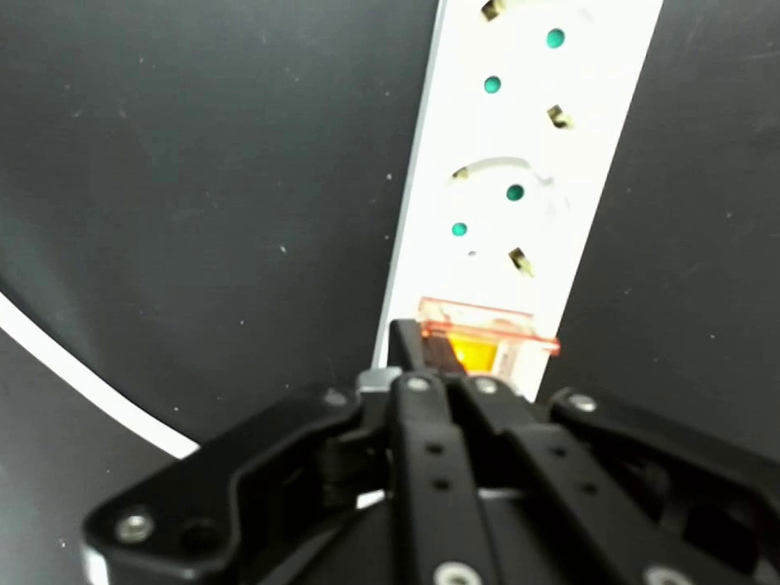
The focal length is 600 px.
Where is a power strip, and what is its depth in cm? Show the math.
Position in the image: (511, 147)
Endpoints: (414, 143), (599, 200)
Span in pixels = sqrt((599 - 414)^2 + (200 - 143)^2) = 194 px
True span ≈ 5.6 cm
Distance = focal length * true span / span in pixels = 600 * 5.6 / 194 = 17.3 cm
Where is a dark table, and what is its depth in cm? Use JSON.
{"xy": [210, 179], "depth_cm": 20.8}
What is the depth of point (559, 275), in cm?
18.1
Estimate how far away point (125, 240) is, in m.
0.221
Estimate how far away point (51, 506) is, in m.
0.278
